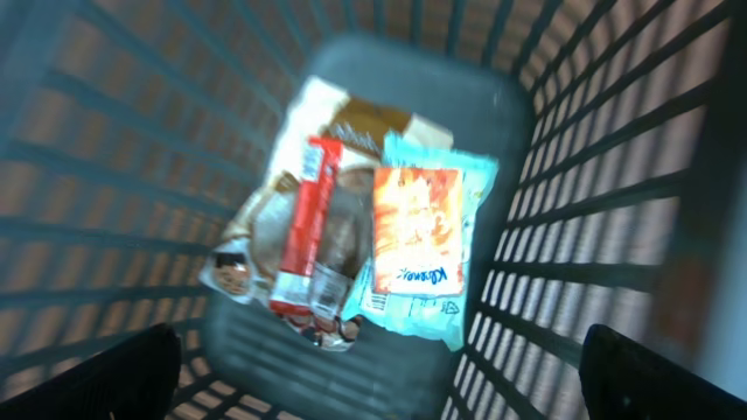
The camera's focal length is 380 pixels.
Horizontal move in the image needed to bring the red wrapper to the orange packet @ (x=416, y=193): right.
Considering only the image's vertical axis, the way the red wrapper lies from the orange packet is down.
